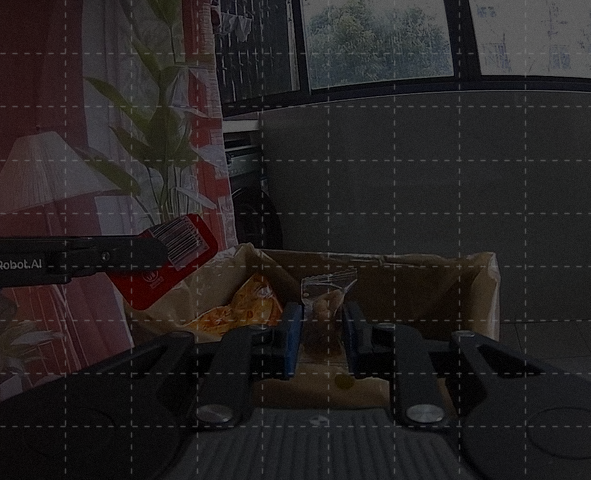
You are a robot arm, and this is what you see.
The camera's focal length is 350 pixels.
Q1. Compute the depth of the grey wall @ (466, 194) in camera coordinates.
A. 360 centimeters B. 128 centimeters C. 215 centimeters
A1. B. 128 centimeters

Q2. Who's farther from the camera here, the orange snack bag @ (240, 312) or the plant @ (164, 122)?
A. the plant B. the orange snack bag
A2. A. the plant

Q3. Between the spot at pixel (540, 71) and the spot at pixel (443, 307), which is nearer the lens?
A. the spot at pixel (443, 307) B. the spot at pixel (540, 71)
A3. A. the spot at pixel (443, 307)

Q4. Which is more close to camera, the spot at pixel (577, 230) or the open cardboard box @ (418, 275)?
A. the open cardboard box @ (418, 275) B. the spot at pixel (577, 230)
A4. A. the open cardboard box @ (418, 275)

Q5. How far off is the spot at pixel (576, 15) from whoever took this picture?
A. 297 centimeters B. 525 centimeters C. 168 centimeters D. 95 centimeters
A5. D. 95 centimeters

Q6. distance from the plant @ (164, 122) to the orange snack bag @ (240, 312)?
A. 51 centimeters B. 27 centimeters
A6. A. 51 centimeters

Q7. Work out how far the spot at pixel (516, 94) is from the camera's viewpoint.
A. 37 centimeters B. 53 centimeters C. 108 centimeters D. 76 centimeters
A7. C. 108 centimeters

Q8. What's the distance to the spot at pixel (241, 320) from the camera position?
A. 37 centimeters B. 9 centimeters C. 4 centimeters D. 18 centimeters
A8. A. 37 centimeters

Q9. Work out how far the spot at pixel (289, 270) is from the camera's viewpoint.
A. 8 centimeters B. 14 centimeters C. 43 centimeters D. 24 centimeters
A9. C. 43 centimeters

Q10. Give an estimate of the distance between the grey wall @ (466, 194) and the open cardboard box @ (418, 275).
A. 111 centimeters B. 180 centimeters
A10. A. 111 centimeters

